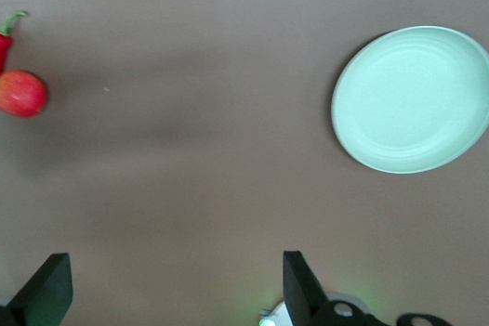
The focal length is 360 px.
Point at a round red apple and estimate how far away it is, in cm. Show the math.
Position in the image: (18, 93)
Edge pixels: (17, 115), (20, 70)
Apparent size = √((20 - 17)² + (115 - 70)²) = 45 px
True size ≈ 7.0 cm
Distance from the camera = focal length · true size / apparent size = 360 · 7.0 / 45 = 56.0 cm
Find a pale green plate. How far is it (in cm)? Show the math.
Position in the image: (415, 99)
Edge pixels: (414, 27), (414, 172)
Apparent size = 172 - 27 = 145 px
True size ≈ 22.4 cm
Distance from the camera = focal length · true size / apparent size = 360 · 22.4 / 145 = 55.6 cm
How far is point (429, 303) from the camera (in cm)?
66.6
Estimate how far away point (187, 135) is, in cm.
60.8
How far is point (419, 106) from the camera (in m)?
0.54
